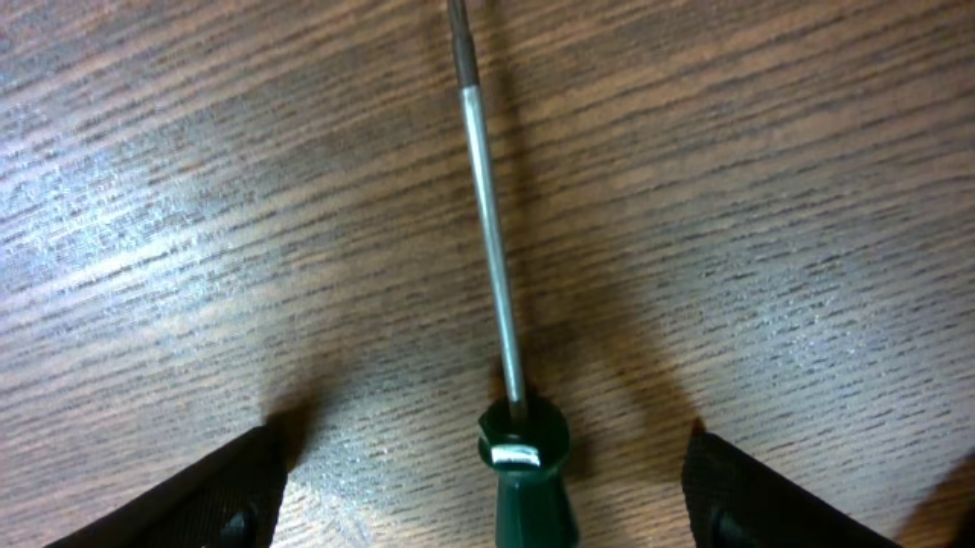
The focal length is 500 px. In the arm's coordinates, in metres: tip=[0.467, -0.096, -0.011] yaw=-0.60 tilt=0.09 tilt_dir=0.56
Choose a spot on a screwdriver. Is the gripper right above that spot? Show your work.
Screwdriver: pixel (523, 442)
Spot straight below the gripper: (481, 453)
Gap right in the picture ≈ 0.007 m
Gap up in the picture ≈ 0.010 m
Picture right, in the arm's axes = (cos(yaw), sin(yaw)) = (cos(-0.60), sin(-0.60)) = (0.825, -0.565)
Picture up, in the arm's axes = (-sin(yaw), cos(yaw)) = (0.565, 0.825)
Move = gap right × picture right + gap up × picture up = 0.007 × (0.825, -0.565) + 0.010 × (0.565, 0.825) = (0.011, 0.004) m
New position = tip + move = (0.467, -0.096) + (0.011, 0.004) = (0.478, -0.092) m
Distance to move = √(0.011² + 0.004²) = 0.012 m
Lined up (within 0.02 m)? 0.012 < 0.02, so yes
